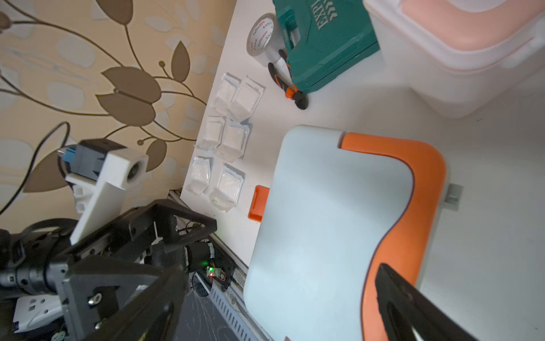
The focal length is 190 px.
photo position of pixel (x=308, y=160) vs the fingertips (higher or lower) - Higher
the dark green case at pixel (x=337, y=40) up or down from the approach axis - Up
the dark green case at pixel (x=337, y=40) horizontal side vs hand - Right
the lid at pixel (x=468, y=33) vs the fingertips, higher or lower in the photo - Higher
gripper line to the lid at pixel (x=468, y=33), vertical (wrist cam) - Up by 4.2 inches
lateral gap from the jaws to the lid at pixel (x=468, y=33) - Right by 5.5 inches
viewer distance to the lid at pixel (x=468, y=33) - 5.5 inches
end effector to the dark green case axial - 11.7 inches
